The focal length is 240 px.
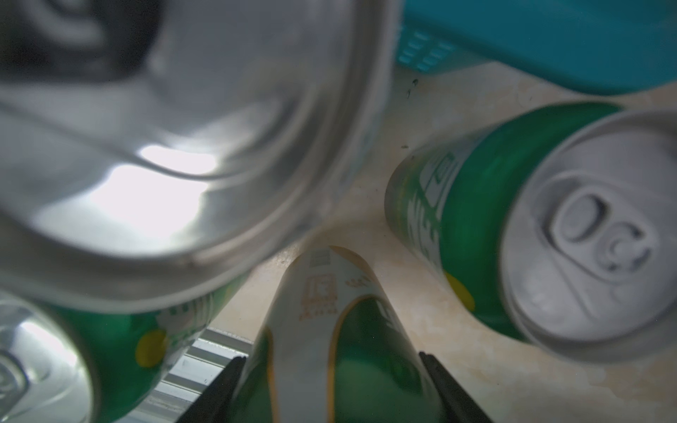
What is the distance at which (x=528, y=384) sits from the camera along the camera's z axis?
0.614ft

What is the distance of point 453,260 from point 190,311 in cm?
9.8

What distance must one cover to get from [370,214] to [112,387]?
14.1 centimetres

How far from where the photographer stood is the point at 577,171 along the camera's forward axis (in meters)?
0.05

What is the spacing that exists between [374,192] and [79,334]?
14.5 cm

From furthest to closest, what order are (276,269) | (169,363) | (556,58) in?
(276,269) → (169,363) → (556,58)

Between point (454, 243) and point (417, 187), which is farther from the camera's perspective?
point (417, 187)

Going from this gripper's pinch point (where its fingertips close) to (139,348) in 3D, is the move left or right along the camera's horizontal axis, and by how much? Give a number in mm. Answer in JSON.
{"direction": "left", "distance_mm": 62}

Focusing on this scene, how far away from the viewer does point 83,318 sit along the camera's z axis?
0.214ft

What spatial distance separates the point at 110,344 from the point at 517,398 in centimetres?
26.4

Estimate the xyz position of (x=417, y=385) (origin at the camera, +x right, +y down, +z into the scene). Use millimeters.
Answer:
(22, 40, 63)

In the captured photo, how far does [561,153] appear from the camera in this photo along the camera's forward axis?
0.05 m

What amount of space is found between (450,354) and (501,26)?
0.20 meters

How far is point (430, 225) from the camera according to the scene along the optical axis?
78 millimetres

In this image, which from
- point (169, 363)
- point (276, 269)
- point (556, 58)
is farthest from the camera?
point (276, 269)

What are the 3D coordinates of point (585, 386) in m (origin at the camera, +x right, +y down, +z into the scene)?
(0.198, 0.119, 0.185)

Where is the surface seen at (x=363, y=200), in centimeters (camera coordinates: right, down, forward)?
(2.0, -1.4, 16.3)

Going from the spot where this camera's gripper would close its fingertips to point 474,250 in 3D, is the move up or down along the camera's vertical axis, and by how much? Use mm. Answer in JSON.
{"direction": "up", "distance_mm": 44}

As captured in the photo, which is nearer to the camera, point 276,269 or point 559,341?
point 559,341

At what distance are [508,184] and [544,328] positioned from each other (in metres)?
0.04

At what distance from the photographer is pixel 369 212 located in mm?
164

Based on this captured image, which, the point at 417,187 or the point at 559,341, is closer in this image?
the point at 559,341

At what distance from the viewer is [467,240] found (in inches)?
2.41

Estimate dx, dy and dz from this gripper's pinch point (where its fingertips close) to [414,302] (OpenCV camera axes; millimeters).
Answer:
(60, 5, 82)

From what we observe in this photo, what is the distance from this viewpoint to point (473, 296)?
0.06m

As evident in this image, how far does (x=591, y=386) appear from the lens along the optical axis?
0.607 feet

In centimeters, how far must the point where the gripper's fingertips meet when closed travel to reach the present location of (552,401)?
21.5
